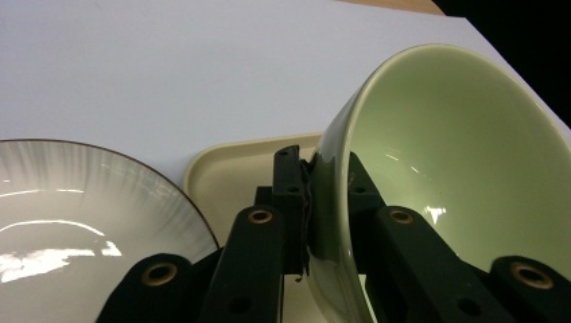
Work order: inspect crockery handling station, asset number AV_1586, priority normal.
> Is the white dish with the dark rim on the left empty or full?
Empty, as far as can be seen
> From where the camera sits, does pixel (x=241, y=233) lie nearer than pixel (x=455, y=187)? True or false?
True.
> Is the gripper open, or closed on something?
Closed on something
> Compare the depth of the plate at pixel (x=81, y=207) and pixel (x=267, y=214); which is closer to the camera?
pixel (x=267, y=214)
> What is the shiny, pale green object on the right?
A bowl
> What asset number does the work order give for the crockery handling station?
AV_1586
